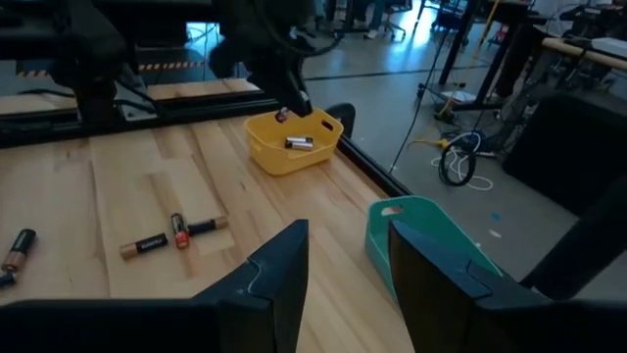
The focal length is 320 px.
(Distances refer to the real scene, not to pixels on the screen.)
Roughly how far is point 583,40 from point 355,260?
2517 mm

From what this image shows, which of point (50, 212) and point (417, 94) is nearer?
point (50, 212)

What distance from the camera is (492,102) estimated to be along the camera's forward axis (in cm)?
292.0

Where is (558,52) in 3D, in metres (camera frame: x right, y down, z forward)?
(1.593, -0.829, 2.067)

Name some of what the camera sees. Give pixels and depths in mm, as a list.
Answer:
- yellow bin (292, 143): 567 mm

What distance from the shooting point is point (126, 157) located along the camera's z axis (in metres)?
0.489

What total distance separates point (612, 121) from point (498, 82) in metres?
1.105

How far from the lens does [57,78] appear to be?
461 millimetres

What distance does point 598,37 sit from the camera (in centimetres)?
209.5

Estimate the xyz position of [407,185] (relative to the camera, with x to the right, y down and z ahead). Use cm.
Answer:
(56.6, 4.4, 198.6)

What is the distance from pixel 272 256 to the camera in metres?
0.076

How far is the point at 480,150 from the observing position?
2469 millimetres

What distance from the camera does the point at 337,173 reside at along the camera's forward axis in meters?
0.537

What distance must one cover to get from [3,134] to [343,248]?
0.518 m

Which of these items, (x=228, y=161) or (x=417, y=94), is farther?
(x=417, y=94)

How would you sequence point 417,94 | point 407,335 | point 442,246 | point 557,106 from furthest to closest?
point 417,94 → point 557,106 → point 407,335 → point 442,246

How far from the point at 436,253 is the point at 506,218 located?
2095mm

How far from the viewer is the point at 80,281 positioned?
321 millimetres
